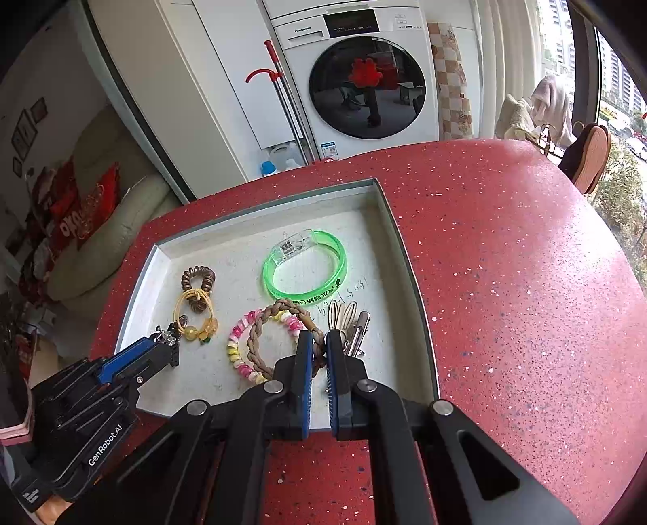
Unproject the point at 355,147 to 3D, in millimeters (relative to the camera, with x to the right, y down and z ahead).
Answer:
(183, -604, 1048)

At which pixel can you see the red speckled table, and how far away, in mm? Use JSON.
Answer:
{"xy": [505, 282], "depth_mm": 166}

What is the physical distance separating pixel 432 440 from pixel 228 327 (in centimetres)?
19.3

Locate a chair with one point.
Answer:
[591,156]

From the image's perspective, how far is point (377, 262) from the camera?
210 mm

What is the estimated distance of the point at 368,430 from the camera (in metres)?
0.068

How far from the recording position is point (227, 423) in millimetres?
66

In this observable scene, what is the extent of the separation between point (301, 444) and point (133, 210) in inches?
37.66

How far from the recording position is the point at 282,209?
25.8cm

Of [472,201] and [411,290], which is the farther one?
[472,201]

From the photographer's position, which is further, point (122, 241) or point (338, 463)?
point (122, 241)

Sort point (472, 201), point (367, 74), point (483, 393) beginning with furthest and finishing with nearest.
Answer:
point (367, 74) → point (472, 201) → point (483, 393)

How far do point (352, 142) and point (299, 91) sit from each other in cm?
34.7

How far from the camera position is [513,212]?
7.91 inches

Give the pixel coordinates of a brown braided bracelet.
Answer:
[250, 339]

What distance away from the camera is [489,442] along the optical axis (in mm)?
47

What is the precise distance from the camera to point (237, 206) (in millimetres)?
343

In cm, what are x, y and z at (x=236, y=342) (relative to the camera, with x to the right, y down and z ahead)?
(-6.7, 5.6, 19.6)

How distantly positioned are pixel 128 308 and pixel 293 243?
0.209 meters

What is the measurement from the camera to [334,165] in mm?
335

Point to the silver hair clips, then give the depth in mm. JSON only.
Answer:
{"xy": [352, 322], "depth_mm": 184}

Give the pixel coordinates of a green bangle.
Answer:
[305, 267]
